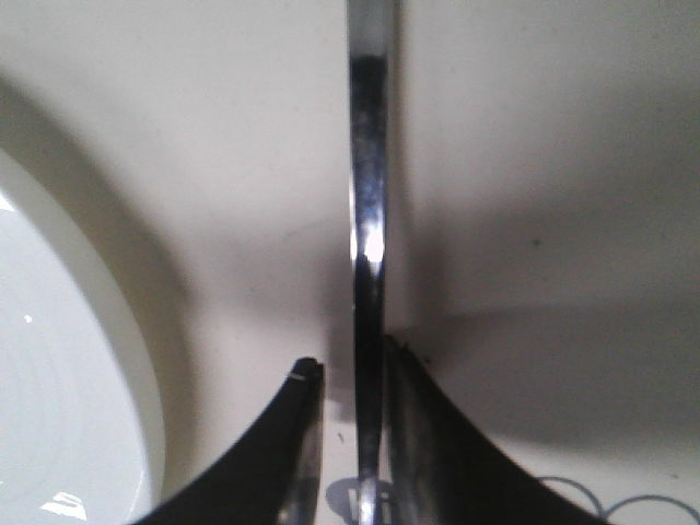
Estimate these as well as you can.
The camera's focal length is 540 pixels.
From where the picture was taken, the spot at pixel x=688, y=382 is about 11.2 cm away.
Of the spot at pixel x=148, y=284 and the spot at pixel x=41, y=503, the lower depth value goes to the spot at pixel x=148, y=284.
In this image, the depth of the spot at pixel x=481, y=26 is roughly 10.1 cm.
